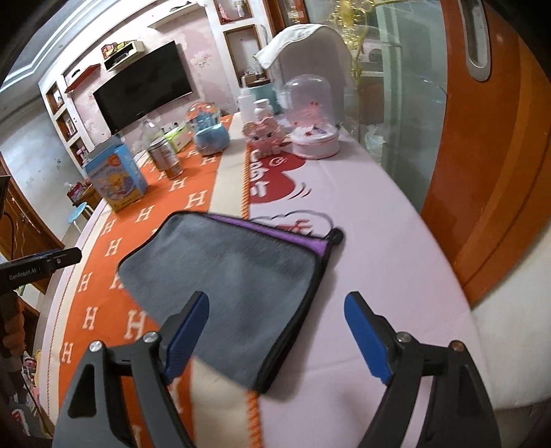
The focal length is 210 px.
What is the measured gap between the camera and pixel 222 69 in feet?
4.895

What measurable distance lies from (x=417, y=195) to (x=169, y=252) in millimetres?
499

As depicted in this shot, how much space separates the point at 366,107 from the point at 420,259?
1.439 ft

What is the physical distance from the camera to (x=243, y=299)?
0.229m

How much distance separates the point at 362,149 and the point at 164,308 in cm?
47.5

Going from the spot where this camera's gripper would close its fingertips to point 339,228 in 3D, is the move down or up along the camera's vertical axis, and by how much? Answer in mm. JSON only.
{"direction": "up", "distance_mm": 48}

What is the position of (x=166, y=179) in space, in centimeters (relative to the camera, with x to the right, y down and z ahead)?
(-30.5, -15.7, 51.0)

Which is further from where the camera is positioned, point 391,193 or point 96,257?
point 96,257

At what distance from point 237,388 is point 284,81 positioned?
569 mm

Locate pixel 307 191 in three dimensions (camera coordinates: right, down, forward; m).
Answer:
(0.052, -0.077, 0.349)

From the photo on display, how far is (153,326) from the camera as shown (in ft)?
0.769

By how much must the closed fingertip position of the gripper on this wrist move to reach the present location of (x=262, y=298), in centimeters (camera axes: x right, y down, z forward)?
(-1.6, 3.1, 9.7)

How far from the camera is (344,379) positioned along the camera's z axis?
16.1 cm

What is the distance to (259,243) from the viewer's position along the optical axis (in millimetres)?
279

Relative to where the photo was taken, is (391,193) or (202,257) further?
(391,193)

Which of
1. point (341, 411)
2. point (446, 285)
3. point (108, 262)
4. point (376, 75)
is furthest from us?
point (376, 75)

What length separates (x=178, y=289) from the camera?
0.823 feet

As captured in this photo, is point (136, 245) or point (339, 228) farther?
point (136, 245)

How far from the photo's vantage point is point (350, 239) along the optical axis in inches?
10.55

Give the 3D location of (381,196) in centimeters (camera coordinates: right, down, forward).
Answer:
(17.0, -6.5, 30.9)

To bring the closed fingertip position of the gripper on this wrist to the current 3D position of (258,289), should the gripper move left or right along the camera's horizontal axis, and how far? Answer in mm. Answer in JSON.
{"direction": "left", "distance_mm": 22}

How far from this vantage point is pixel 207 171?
18.69 inches

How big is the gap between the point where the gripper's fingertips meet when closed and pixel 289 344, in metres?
0.091

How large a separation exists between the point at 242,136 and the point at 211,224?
37.9 cm

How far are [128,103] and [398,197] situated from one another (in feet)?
8.193

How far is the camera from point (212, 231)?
31.3 centimetres

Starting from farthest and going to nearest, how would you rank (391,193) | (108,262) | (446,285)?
(108,262)
(391,193)
(446,285)
